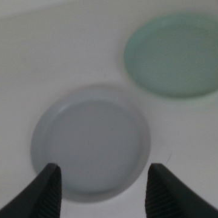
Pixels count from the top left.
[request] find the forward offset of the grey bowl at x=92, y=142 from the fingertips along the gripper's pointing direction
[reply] Looks like 27.4 cm.
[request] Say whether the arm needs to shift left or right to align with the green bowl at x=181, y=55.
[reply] Should be right.
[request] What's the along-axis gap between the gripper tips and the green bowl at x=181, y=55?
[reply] 35.9 cm along the approach axis.
